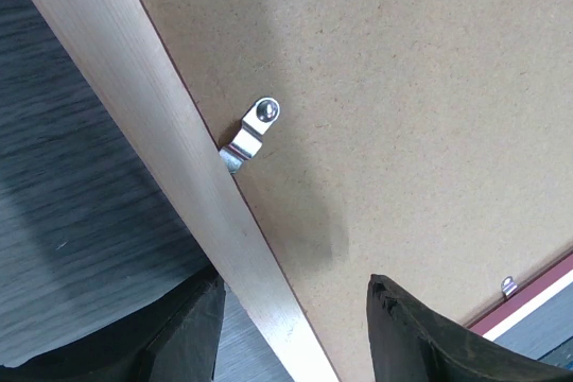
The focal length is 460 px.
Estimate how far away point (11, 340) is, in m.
0.127
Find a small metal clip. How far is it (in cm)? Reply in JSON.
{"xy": [244, 144], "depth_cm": 12.3}
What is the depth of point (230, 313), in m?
0.166
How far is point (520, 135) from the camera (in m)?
0.182
